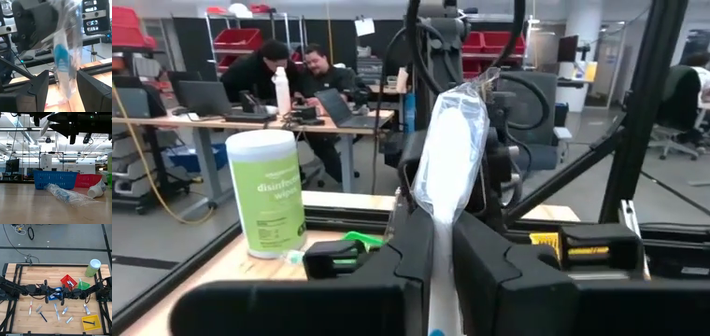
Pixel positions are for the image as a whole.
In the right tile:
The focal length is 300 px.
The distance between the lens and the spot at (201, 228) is 2.21 m.
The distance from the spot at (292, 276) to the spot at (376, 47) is 4.66 m.
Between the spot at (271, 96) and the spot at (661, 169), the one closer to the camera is the spot at (271, 96).
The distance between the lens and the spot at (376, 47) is 4.66 m.
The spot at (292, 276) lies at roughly 0.50 m from the camera.
